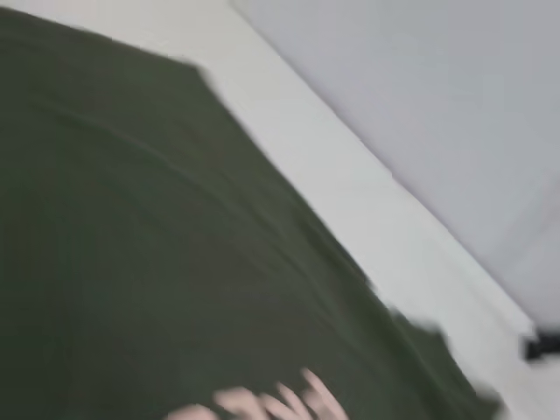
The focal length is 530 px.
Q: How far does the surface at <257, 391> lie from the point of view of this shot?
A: ~14.8 in.
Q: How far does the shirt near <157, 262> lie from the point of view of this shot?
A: ~16.1 in.
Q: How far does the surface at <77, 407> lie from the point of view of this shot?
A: ~11.4 in.
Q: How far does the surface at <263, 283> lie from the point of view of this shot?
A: ~18.4 in.
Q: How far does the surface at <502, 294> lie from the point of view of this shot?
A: ~30.9 in.
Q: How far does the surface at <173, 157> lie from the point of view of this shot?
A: ~21.1 in.
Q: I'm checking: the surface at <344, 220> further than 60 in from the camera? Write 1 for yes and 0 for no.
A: 0
